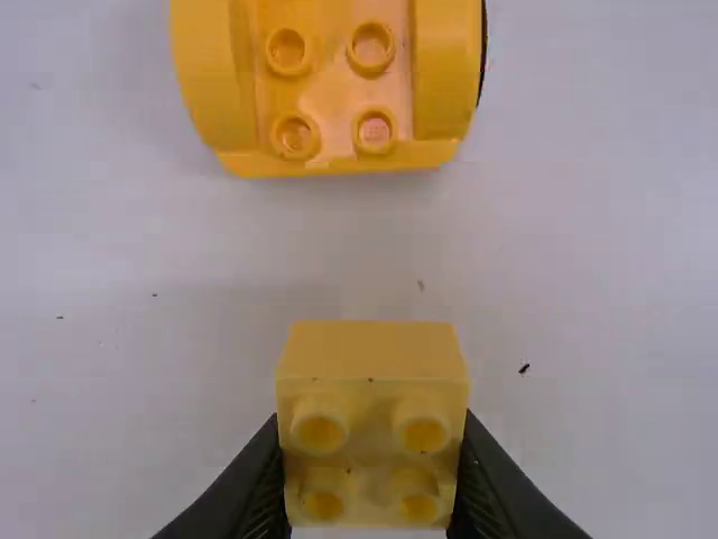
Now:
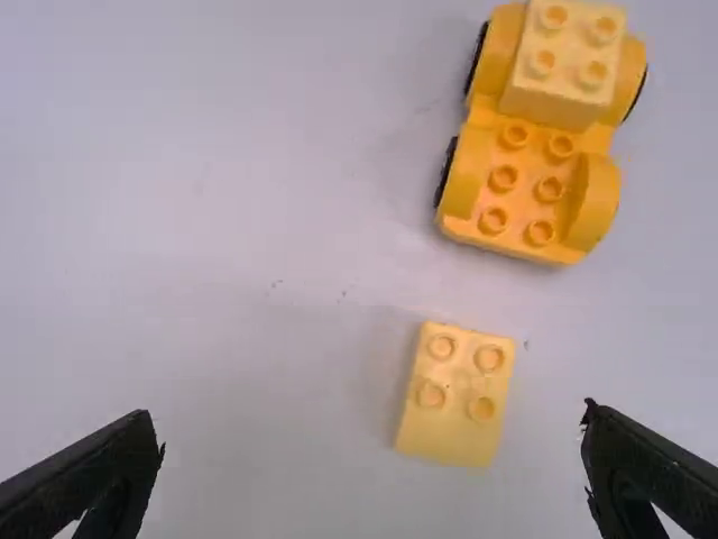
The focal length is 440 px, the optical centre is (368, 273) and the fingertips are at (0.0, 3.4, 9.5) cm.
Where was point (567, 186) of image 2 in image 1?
[400, 30]
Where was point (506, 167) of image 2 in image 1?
[283, 35]
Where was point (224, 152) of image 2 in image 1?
out of view
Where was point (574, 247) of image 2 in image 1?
[437, 135]
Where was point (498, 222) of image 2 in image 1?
[305, 137]
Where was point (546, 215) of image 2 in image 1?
[378, 95]
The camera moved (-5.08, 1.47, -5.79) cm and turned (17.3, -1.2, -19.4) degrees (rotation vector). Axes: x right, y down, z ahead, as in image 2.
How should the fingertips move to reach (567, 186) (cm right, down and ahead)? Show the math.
Match in image 1: (400, 30)
Lens distortion: small
With the camera's turn undone = (400, 30) rotated by (-17.3, 1.2, 19.4) degrees = (456, 202)
Shift in x = 456 - 567 = -111 px
Pixels from centre = 456 - 368 = 88 px
Depth = (focal length * move right - pixels from centre * move ahead) / shift = (440 * (-5.08) - 88 * (-5.79)) / (-111) = (-2235.2 - (-509.52)) / (-111) = -1725.68 / (-111) = 15.5 cm
Right of the camera = (x - centre x) * depth / focal length = (567 - 368) * 15.5 / 440 = 7.0 cm
Down from the camera = (y - centre y) * depth / focal length = (186 - 273) * 15.5 / 440 = -3.1 cm
Offset = (right, down, depth) - fingertips = (7.0, -3.1, 15.5) - (0.0, 3.4, 9.5) = (7.0, -6.5, 6.0) cm
Between the fingers? no
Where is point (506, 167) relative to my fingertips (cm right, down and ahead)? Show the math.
Match in image 1: (283, 35)
Lens distortion: small
With the camera's turn undone = (283, 35) rotated by (-17.3, 1.2, 19.4) degrees = (355, 174)
Shift in x = 355 - 506 = -151 px
Pixels from centre = 355 - 368 = -13 px
Depth = (focal length * move right - pixels from centre * move ahead) / shift = (440 * (-5.08) - (-13) * (-5.79)) / (-151) = (-2235.2 - 75.27) / (-151) = -2310.47 / (-151) = 15.3 cm
Right of the camera = (x - centre x) * depth / focal length = (506 - 368) * 15.3 / 440 = 4.8 cm
Down from the camera = (y - centre y) * depth / focal length = (167 - 273) * 15.3 / 440 = -3.7 cm
Offset = (right, down, depth) - fingertips = (4.8, -3.7, 15.3) - (0.0, 3.4, 9.5) = (4.8, -7.1, 5.8) cm
Between the fingers? no
